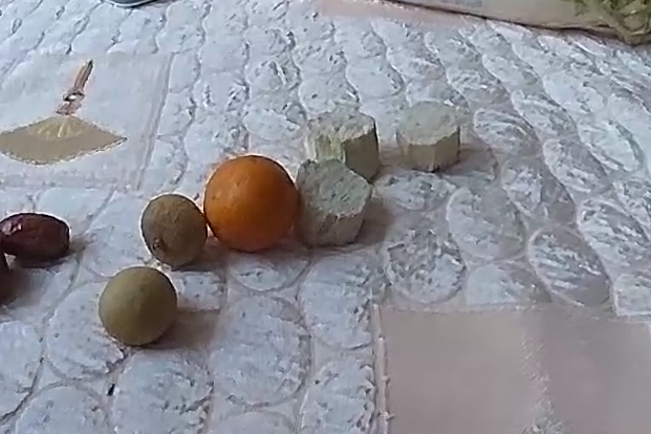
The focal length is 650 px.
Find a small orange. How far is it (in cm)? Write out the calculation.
Position in the image: (251, 202)
Opposite edges: (229, 159), (272, 246)
Apparent size = sqrt((272 - 229)**2 + (246 - 159)**2) = 97 px
Physical size ~ 3.4 cm
Distance from the camera = focal length * physical size / apparent size = 650 * 3.4 / 97 = 22.8 cm
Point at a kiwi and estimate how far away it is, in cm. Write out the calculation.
Position in the image: (139, 302)
Opposite edges: (137, 266), (137, 345)
Apparent size = 345 - 266 = 79 px
Physical size ~ 2.5 cm
Distance from the camera = focal length * physical size / apparent size = 650 * 2.5 / 79 = 20.6 cm
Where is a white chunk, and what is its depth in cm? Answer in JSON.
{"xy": [332, 193], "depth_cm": 23.6}
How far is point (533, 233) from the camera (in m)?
0.239
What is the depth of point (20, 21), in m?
0.424
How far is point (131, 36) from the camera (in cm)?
39.0
